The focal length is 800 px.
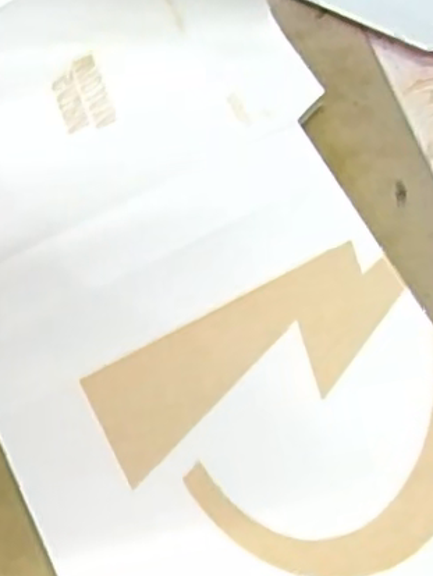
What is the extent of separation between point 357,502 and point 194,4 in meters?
0.234

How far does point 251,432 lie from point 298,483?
0.086 ft

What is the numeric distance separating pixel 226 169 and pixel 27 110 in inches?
3.88

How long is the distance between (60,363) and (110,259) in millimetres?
48

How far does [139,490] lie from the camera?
0.310 m

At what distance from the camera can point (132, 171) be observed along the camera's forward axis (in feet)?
1.145

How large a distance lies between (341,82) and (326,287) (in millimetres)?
109

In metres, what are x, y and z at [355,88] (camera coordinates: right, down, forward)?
(0.067, -0.097, 0.386)

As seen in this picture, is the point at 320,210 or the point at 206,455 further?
the point at 320,210

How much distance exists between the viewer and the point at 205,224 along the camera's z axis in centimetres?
34.5

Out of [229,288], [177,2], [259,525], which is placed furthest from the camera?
[177,2]

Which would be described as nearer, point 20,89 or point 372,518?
point 372,518

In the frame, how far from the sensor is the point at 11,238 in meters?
0.341

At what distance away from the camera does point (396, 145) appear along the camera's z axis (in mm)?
375

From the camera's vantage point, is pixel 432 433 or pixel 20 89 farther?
pixel 20 89

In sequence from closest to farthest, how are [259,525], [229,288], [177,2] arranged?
[259,525]
[229,288]
[177,2]

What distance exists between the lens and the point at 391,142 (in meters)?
0.375

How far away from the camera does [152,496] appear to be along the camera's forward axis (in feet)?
1.015

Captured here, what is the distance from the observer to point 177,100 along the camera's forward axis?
0.363 m

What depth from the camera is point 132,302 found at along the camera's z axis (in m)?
0.333

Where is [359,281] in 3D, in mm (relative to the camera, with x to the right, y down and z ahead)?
(60, -3, 342)

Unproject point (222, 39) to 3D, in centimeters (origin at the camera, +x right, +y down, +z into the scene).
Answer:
(0.3, -11.9, 37.6)

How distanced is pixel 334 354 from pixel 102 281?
10.1cm
